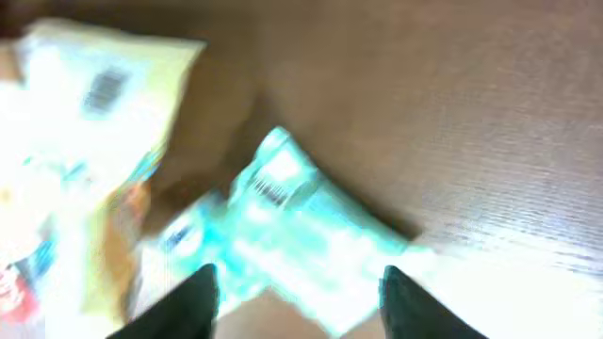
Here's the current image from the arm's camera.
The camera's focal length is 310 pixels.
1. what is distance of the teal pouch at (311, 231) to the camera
about 7.4in
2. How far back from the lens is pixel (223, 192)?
about 8.6in
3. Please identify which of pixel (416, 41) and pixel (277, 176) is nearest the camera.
pixel (416, 41)
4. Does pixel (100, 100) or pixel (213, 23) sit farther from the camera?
pixel (213, 23)
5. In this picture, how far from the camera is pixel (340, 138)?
about 7.4in
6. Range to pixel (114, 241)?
about 7.6in
